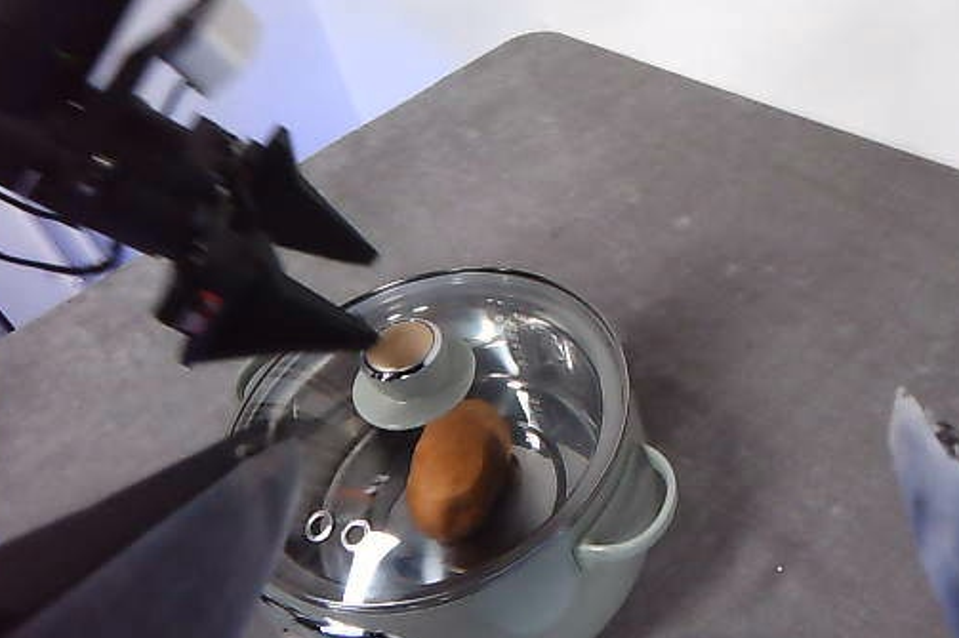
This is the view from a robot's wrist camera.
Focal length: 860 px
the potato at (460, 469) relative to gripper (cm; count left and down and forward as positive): (8.5, 22.5, 32.1)
